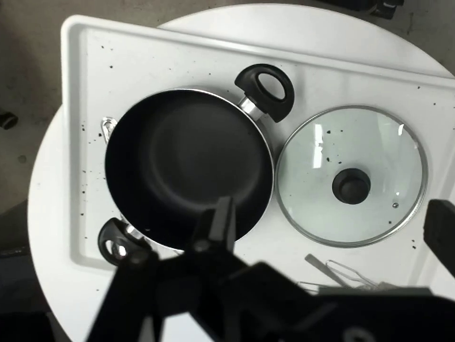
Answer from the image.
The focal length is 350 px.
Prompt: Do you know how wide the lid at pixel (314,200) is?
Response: 24.9 cm.

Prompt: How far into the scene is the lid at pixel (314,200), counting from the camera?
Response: 60.6 cm.

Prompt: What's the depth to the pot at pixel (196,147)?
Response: 60.6 cm.

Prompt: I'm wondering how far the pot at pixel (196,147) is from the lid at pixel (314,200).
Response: 22.6 cm.

